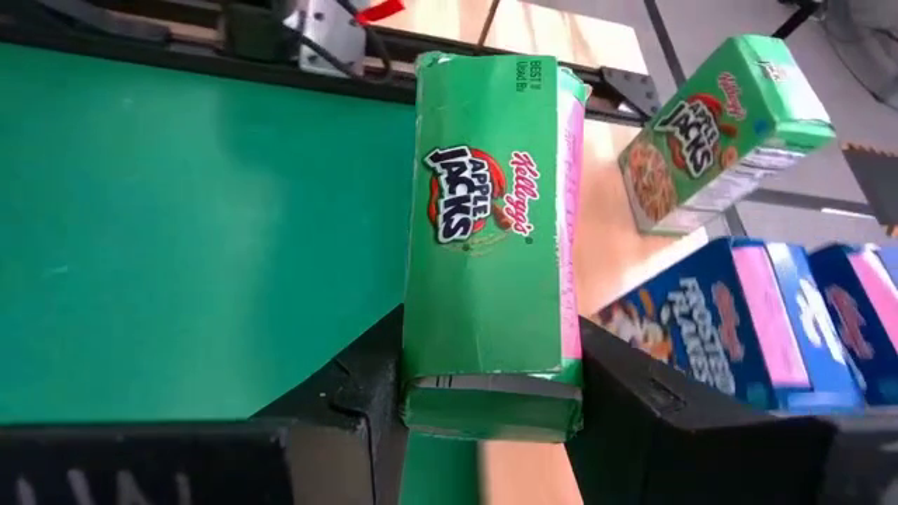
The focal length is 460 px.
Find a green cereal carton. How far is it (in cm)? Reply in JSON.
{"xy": [740, 124], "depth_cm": 25.8}
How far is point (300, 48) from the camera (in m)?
0.364
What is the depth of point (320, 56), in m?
0.368
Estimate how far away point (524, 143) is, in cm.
8.7
